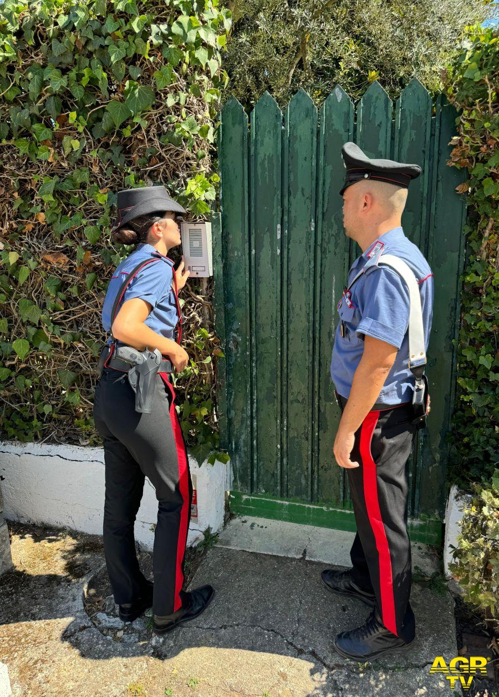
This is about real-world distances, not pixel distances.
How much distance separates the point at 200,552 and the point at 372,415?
1629mm

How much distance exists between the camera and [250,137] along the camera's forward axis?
2924 mm

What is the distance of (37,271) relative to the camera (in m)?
3.21

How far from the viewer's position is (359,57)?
21.9 feet

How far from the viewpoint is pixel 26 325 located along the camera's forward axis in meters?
3.29

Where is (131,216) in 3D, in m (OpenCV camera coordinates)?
(-0.56, -0.63, 2.43)

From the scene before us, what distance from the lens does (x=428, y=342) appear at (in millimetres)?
2777

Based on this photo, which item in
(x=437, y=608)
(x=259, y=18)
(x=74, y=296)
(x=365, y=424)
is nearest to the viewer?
(x=365, y=424)

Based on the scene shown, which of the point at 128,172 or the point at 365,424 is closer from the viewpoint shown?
the point at 365,424

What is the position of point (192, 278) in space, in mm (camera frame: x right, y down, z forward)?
(-341, -418, 3033)

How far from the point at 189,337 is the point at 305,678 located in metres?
1.83

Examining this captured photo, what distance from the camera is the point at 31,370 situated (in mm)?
3441

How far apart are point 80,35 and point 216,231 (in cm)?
123

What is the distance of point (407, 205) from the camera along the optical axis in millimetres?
2688

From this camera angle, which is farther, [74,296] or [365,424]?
[74,296]

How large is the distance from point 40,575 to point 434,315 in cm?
276

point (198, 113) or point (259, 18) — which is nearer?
point (198, 113)

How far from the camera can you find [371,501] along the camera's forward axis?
2232 millimetres

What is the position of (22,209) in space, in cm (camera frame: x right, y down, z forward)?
(-139, -85, 312)

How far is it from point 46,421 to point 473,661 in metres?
2.85

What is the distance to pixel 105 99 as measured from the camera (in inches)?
111

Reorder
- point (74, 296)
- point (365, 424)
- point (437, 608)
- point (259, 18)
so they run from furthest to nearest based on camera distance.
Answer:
point (259, 18), point (74, 296), point (437, 608), point (365, 424)

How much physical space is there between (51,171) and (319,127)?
158 centimetres
